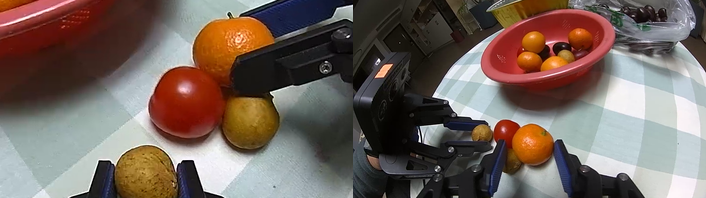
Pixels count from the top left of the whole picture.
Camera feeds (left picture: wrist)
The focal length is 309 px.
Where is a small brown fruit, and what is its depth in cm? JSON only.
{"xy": [146, 181], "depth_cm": 10.5}
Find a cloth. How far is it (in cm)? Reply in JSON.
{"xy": [55, 122], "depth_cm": 14.3}
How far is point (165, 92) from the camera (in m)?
0.125
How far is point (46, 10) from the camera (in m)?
0.103
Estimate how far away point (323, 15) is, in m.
0.138
